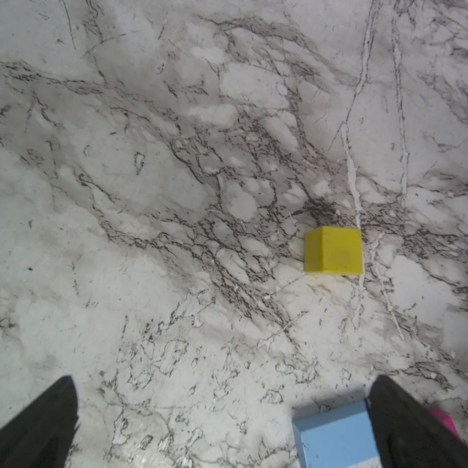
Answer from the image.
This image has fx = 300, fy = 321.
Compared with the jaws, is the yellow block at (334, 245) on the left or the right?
Right
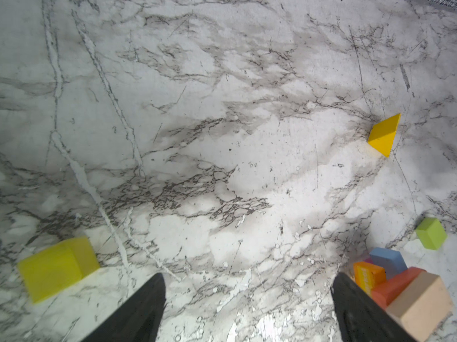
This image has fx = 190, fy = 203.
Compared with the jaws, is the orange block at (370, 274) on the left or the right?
Right
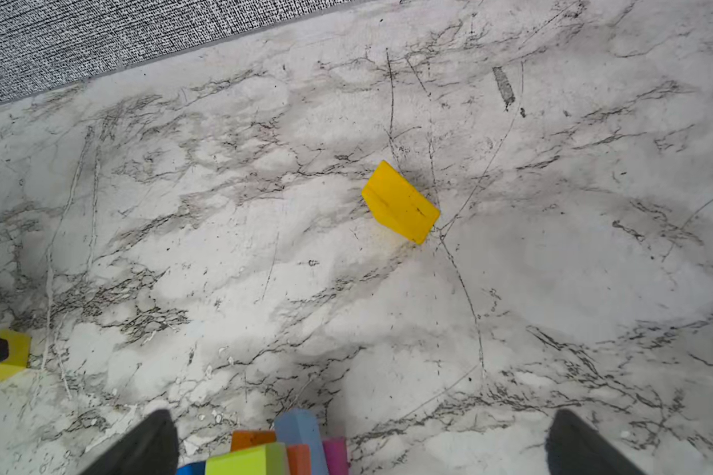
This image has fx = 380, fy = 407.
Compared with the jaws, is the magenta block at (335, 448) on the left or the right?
Left
